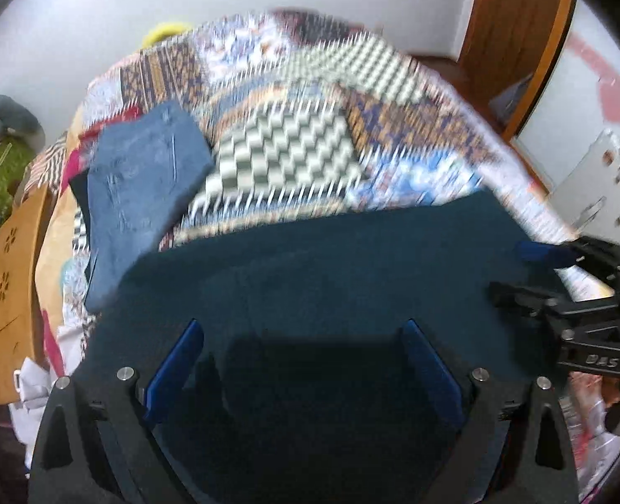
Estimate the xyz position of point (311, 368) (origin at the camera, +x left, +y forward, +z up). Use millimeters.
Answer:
(-1, 122, -60)

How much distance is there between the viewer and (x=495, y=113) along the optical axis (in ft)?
3.78

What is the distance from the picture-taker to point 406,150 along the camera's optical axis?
11.56 inches

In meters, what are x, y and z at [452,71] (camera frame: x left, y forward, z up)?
(-1.154, 1.432, 1.435)

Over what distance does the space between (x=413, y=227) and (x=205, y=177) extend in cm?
17.9

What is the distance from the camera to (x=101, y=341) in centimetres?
13.3

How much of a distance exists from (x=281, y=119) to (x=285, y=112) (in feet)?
0.04

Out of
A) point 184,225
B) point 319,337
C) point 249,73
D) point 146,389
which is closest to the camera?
point 146,389

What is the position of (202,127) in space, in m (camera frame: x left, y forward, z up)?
(0.163, 0.335, 0.190)

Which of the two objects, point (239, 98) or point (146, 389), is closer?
point (146, 389)

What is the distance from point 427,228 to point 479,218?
0.07 metres

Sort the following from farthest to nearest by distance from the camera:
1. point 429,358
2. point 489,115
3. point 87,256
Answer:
point 489,115, point 87,256, point 429,358

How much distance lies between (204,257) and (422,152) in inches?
11.61

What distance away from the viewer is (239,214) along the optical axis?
21.4 centimetres

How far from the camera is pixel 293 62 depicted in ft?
1.11

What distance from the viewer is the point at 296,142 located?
245 millimetres

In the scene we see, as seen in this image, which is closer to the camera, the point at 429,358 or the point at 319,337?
the point at 429,358

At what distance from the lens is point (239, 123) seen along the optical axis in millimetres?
242

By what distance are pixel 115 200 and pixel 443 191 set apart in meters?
0.42

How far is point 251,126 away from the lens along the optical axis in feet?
0.76

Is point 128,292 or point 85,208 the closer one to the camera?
point 128,292

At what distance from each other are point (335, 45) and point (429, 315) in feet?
1.66

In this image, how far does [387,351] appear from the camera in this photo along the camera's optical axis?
125 mm
